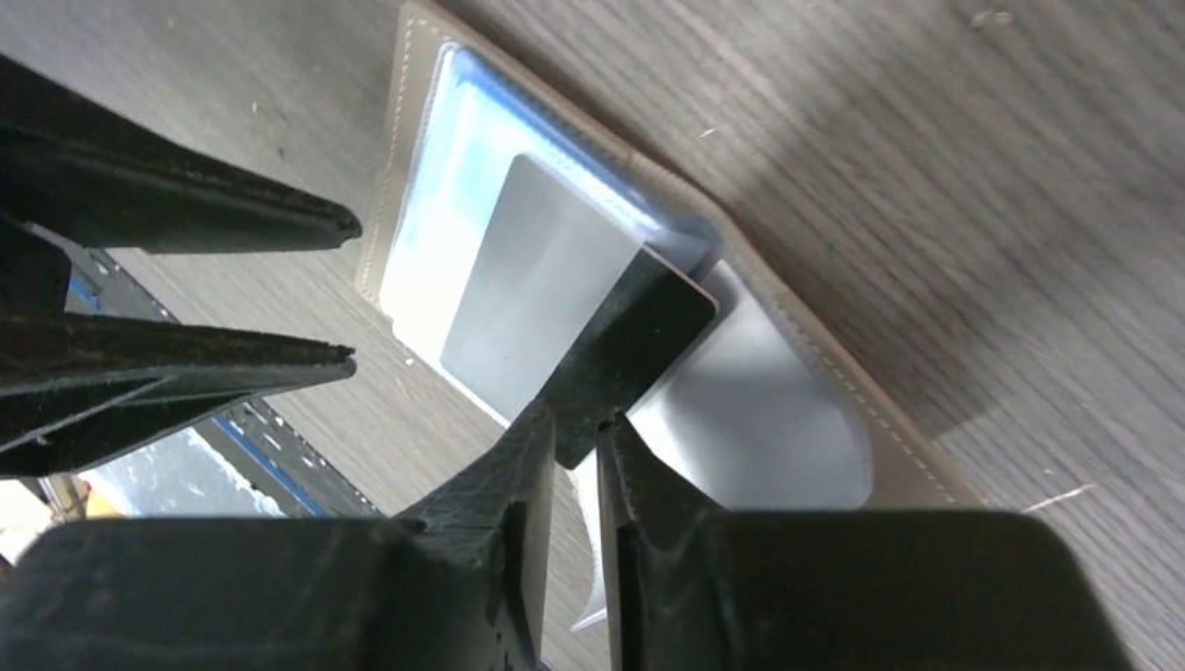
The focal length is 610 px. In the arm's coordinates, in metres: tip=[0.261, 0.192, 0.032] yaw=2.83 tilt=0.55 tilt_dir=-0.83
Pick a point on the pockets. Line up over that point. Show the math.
Pockets: pixel (531, 287)
Spot straight below the gripper: (584, 402)
Offset right in the picture ≈ -0.015 m
Offset up in the picture ≈ 0.028 m
Picture right, in the arm's axes = (cos(yaw), sin(yaw)) = (cos(2.83), sin(2.83)) = (-0.952, 0.307)
Picture up, in the arm's axes = (-sin(yaw), cos(yaw)) = (-0.307, -0.952)
Move = offset right * picture right + offset up * picture up = -0.015 * (-0.952, 0.307) + 0.028 * (-0.307, -0.952) = (0.006, -0.031) m
New position = tip + move = (0.261, 0.192) + (0.006, -0.031) = (0.267, 0.161) m
Length of the move = sqrt(0.006^2 + (-0.031)^2) = 0.032 m
Lined up to begin with (within 0.02 m)? 0.032 >= 0.02, so no
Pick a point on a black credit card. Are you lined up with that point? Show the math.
Black credit card: pixel (636, 343)
Spot straight below the gripper: (584, 402)
Offset right in the picture ≈ 0.013 m
Offset up in the picture ≈ 0.022 m
Picture right, in the arm's axes = (cos(yaw), sin(yaw)) = (cos(2.83), sin(2.83)) = (-0.952, 0.307)
Picture up, in the arm's axes = (-sin(yaw), cos(yaw)) = (-0.307, -0.952)
Move = offset right * picture right + offset up * picture up = 0.013 * (-0.952, 0.307) + 0.022 * (-0.307, -0.952) = (-0.019, -0.017) m
New position = tip + move = (0.261, 0.192) + (-0.019, -0.017) = (0.242, 0.175) m
Length of the move = sqrt((-0.019)^2 + (-0.017)^2) = 0.025 m
Lined up (within 0.02 m)? 0.025 >= 0.02, so no
